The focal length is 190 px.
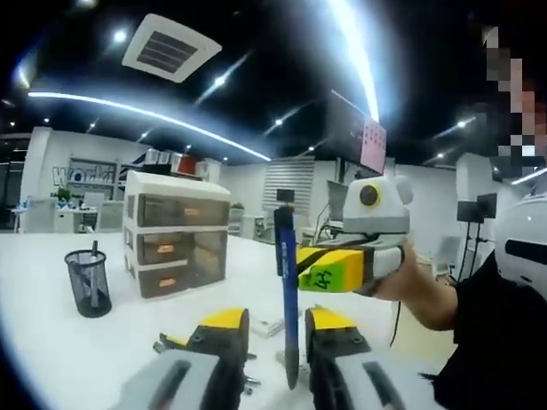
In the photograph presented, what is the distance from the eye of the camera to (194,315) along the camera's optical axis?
265 millimetres

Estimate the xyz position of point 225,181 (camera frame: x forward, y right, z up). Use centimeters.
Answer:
(636.6, -168.4, 83.2)

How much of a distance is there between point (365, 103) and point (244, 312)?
11.157 feet

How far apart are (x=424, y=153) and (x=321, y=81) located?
3247mm

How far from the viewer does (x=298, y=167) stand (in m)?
5.512

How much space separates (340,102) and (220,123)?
3570 mm

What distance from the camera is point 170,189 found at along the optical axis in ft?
1.006

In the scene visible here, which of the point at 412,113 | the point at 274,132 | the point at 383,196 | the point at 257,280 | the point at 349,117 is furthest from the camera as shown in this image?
the point at 274,132

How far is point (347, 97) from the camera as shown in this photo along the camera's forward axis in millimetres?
2514

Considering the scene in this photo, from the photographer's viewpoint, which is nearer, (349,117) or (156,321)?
(156,321)

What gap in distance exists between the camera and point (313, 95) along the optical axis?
2645 millimetres

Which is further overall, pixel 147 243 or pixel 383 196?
pixel 147 243

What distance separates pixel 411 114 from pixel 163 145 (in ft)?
20.152

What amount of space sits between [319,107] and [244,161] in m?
3.607

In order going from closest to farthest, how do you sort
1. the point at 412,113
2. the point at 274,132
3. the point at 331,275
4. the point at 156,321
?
the point at 331,275 → the point at 156,321 → the point at 412,113 → the point at 274,132

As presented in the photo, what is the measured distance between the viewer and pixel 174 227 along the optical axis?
319mm

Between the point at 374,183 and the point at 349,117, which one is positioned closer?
the point at 374,183

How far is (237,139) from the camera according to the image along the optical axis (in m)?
4.658

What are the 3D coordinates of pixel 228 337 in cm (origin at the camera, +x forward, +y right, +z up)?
(7.4, -2.3, -6.5)

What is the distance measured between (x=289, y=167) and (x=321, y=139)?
5.234 ft

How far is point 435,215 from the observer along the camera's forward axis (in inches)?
130.32

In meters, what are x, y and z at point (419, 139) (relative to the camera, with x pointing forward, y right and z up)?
(2.935, 3.096, 1.484)

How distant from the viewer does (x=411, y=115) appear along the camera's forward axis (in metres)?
2.352
